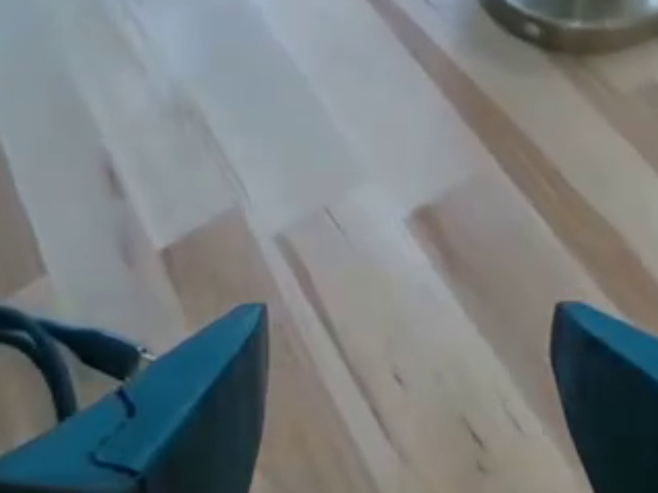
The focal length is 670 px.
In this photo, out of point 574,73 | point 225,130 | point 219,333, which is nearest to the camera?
point 219,333

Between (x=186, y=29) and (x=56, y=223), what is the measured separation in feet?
0.356

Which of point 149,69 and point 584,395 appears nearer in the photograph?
point 584,395

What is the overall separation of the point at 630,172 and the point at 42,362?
0.235 meters

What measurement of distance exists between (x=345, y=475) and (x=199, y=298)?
3.44 inches

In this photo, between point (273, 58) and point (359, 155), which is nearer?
point (359, 155)

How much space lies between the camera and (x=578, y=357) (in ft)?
0.311

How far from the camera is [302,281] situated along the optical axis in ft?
0.844

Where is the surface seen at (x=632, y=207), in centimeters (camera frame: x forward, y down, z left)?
(24.0, -1.4, -11.2)

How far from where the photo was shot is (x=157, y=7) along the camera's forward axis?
326mm

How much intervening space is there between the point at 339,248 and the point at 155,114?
11.0 centimetres

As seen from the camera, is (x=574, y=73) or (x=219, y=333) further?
(x=574, y=73)

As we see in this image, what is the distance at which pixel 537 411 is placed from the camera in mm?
223

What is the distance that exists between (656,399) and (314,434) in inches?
6.79

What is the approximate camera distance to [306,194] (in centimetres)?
27.0

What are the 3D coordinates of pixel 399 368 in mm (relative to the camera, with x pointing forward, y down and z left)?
(237, 43, -25)

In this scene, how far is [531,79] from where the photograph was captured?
0.268 meters

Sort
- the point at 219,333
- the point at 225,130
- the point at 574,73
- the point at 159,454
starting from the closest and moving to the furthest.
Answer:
1. the point at 159,454
2. the point at 219,333
3. the point at 574,73
4. the point at 225,130

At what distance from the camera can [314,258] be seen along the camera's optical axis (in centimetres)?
25.9

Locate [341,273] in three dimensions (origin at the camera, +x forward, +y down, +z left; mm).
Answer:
(255, 10, -5)

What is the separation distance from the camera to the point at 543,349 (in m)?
0.229

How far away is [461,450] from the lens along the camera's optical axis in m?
0.223

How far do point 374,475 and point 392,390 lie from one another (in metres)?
0.029
